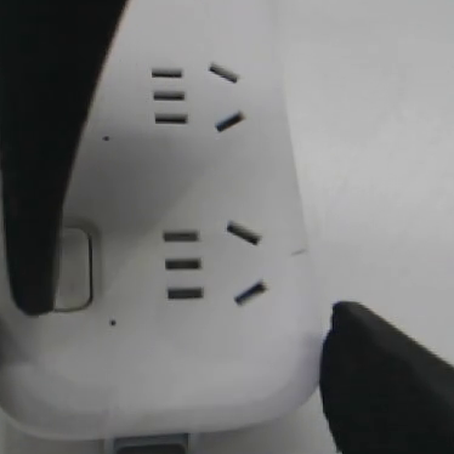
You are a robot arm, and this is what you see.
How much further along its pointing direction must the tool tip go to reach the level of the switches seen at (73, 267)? About 11 mm, forward only.
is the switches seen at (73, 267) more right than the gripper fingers No
